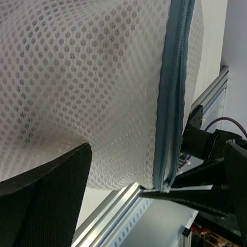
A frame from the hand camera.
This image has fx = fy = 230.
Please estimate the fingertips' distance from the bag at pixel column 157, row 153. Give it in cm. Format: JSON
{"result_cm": 0.9}
